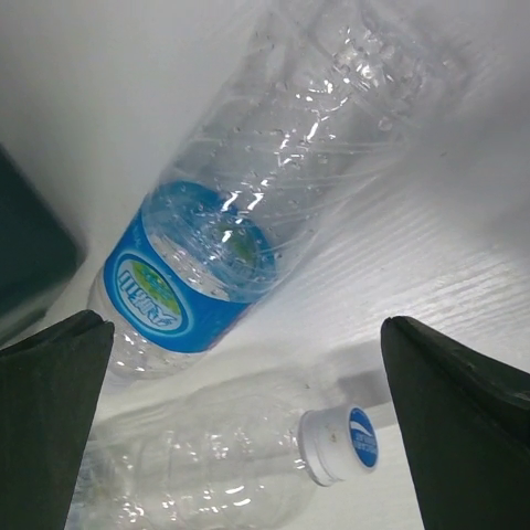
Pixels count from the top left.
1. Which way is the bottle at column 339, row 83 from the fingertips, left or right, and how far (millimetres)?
Right: 36 millimetres.
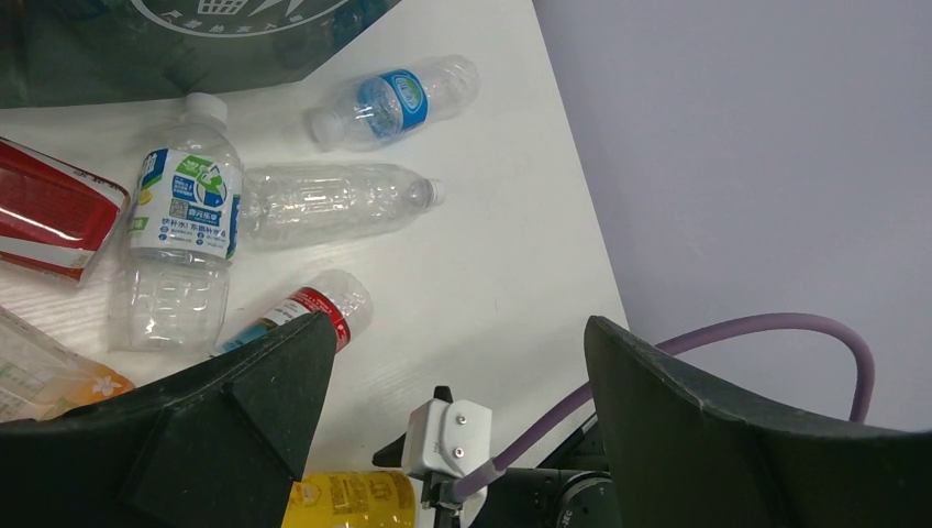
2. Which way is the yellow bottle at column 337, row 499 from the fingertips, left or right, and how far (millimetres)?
Left: 98 millimetres.
